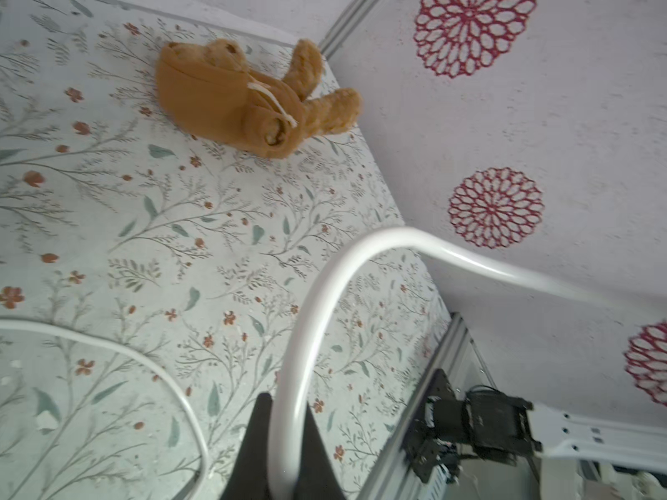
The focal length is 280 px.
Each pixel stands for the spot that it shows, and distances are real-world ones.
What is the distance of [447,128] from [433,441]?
1.976 feet

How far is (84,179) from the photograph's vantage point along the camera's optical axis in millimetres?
246

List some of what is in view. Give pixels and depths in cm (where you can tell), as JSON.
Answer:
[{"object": "cord", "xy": [309, 311]}, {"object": "brown plush bear", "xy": [249, 95], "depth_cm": 33.9}]

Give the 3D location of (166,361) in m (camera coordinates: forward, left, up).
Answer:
(0.254, 0.166, -0.104)

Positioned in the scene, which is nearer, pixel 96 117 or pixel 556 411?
pixel 96 117

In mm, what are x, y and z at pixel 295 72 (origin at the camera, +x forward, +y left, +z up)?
(463, 68, 280)

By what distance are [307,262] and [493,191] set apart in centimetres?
49.1

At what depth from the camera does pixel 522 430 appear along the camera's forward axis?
45.7 cm

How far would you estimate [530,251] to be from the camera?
27.32 inches

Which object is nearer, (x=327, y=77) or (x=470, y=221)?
(x=327, y=77)

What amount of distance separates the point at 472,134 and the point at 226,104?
56.2 cm

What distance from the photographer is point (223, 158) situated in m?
0.38

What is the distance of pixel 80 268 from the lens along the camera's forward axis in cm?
22.4

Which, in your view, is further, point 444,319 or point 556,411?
point 444,319

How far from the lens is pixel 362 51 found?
2.404ft

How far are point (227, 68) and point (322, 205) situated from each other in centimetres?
25.0

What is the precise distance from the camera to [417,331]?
1.964 feet

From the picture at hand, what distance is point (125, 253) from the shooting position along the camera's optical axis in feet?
0.83
